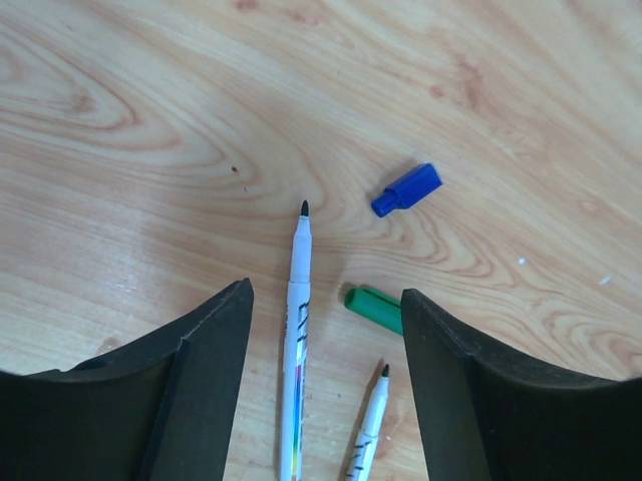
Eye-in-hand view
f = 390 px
fingertips → the dark blue cap at (x=408, y=189): 64 millimetres
lateral move to align with the green cap at (x=379, y=308): Right 25 millimetres
